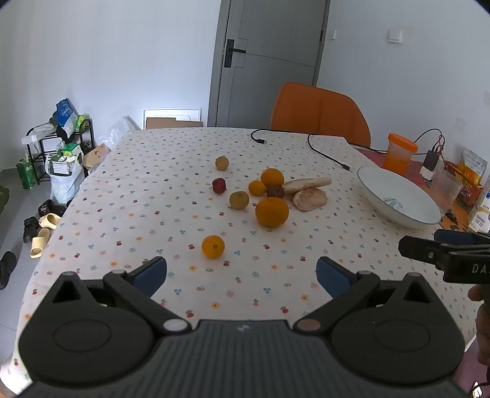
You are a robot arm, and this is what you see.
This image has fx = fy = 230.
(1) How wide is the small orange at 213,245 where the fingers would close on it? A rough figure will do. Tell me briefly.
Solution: My estimate is 24 mm.
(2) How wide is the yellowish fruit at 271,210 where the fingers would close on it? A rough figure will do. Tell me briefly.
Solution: My estimate is 43 mm.
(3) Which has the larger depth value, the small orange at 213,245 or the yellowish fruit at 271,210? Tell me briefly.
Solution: The yellowish fruit is the farther one.
